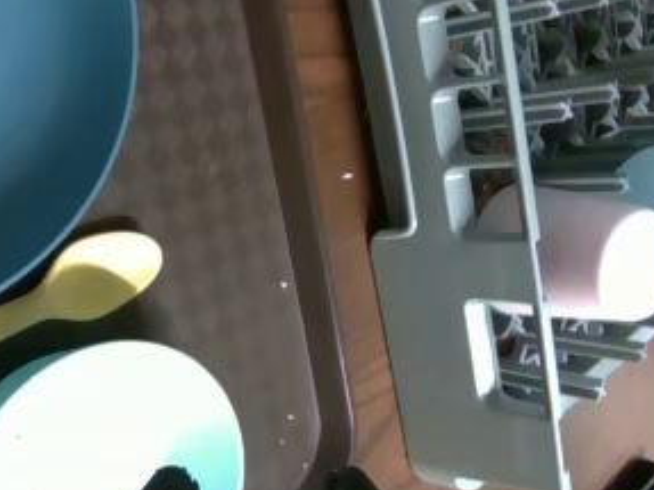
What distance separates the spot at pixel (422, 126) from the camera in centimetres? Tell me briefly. Depth: 38.1cm.
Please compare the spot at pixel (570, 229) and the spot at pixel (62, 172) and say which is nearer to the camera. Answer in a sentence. The closer one is the spot at pixel (62, 172).
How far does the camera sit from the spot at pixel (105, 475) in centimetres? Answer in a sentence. It's 30.6cm away.
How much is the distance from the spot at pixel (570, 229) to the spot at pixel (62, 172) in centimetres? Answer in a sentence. I get 24.9cm.
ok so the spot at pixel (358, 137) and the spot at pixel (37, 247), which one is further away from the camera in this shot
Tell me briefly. Farther: the spot at pixel (358, 137)
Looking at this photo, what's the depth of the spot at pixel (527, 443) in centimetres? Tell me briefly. Looks like 40.1cm.
